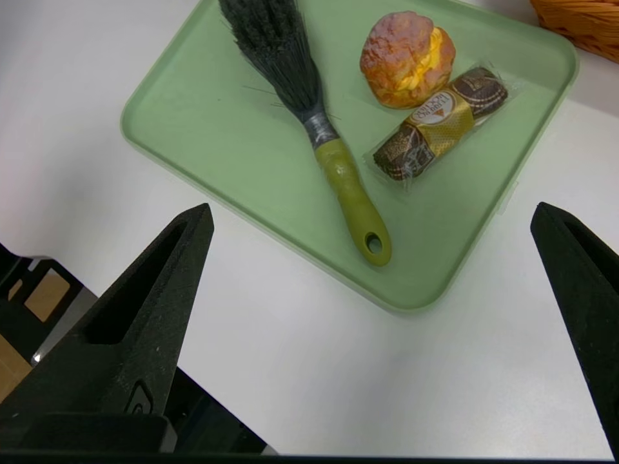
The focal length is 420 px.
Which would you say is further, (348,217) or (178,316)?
(348,217)

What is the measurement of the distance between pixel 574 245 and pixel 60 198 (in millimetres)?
500

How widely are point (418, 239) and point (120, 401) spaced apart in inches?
11.28

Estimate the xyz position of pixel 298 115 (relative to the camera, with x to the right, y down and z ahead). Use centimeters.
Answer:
(-0.9, -10.2, 36.9)

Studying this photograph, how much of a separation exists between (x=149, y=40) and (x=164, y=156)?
0.518 ft

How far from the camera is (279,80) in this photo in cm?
33.4

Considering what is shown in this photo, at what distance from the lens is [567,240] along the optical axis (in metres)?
0.09

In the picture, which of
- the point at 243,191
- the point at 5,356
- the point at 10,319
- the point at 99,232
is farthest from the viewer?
the point at 5,356

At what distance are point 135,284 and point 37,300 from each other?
1.963 ft

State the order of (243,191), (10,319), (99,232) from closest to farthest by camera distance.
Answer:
1. (243,191)
2. (99,232)
3. (10,319)

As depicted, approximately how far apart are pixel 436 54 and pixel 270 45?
0.13 metres

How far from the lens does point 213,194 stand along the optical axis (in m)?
0.39

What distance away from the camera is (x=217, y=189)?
0.41 metres

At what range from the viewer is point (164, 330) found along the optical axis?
95mm

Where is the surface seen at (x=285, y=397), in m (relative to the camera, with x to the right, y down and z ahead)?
(-0.019, 0.133, 0.336)

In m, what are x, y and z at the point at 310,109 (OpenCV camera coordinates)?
(0.001, -0.105, 0.360)

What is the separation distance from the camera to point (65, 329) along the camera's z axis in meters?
0.53

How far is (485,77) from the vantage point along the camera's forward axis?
1.037ft

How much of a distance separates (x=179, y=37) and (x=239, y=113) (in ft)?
0.42

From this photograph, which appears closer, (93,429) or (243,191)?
(93,429)

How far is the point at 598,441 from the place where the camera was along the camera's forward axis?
0.26 metres

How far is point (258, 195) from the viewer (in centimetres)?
39.1

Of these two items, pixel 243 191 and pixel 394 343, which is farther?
pixel 243 191
